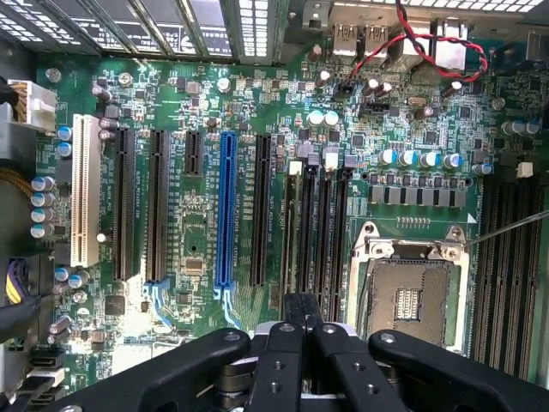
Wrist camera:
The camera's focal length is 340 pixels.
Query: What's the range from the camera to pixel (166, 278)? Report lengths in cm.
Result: 21cm
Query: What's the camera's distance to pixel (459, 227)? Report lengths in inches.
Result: 8in
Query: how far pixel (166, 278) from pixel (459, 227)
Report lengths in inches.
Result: 7in
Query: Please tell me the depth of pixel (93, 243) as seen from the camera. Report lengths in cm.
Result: 20cm
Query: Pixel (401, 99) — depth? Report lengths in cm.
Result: 21cm
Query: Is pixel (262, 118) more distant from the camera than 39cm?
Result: Nope
